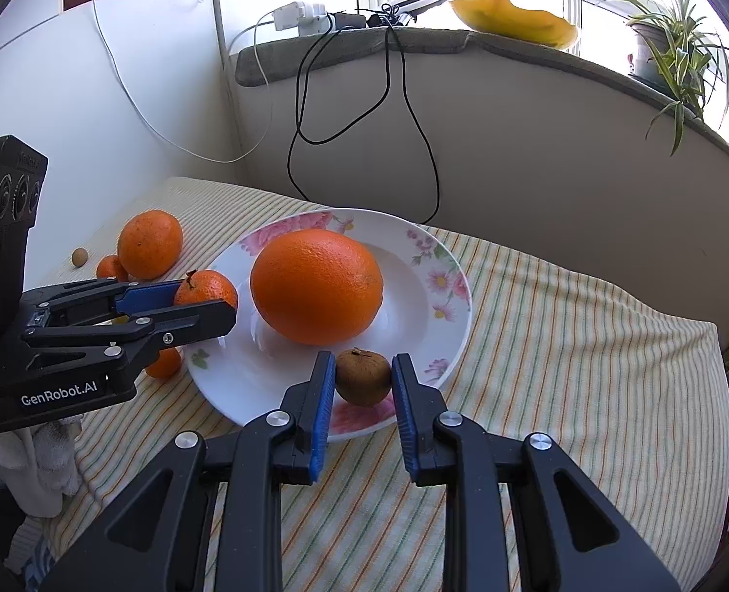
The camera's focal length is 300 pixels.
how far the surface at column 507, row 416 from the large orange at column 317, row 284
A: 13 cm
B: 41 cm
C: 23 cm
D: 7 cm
A
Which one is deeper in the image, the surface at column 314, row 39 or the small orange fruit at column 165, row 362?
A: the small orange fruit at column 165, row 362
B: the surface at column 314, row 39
B
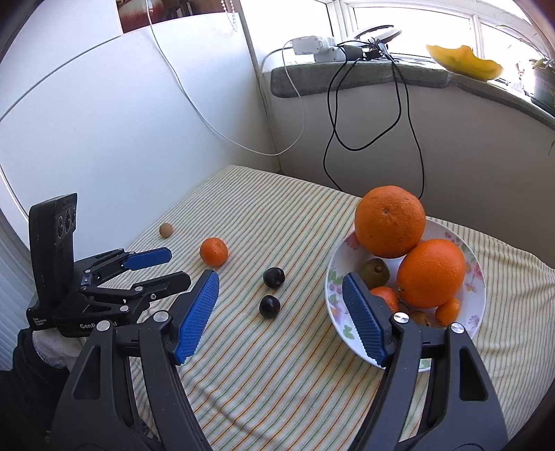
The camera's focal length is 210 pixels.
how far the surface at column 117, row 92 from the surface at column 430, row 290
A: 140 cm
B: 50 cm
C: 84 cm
B
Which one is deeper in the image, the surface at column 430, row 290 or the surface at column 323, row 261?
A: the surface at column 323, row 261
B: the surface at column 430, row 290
A
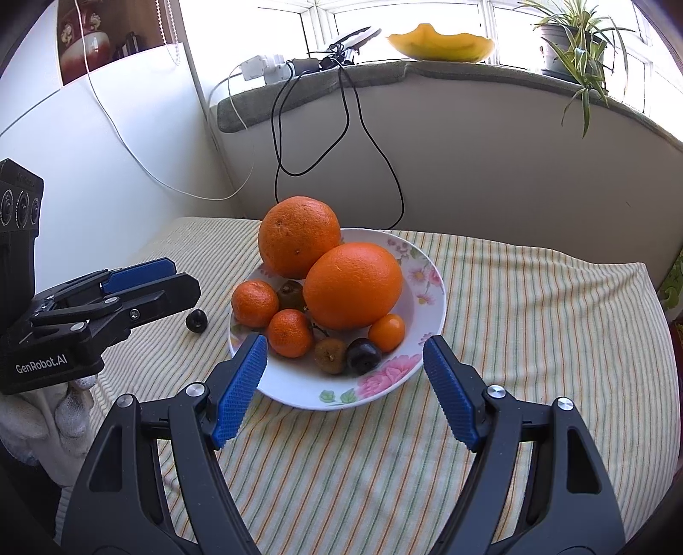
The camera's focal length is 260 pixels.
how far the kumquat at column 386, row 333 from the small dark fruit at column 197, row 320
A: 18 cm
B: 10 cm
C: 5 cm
A
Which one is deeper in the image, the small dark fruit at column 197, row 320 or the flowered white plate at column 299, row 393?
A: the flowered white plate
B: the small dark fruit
B
